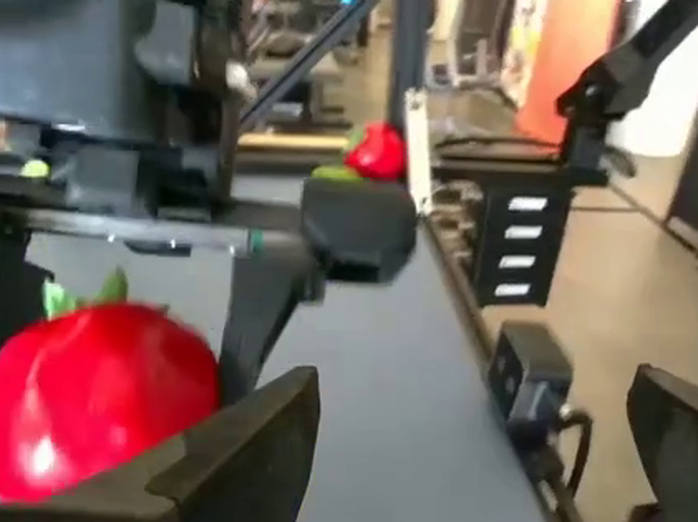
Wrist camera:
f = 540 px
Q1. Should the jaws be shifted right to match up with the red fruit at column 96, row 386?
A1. No.

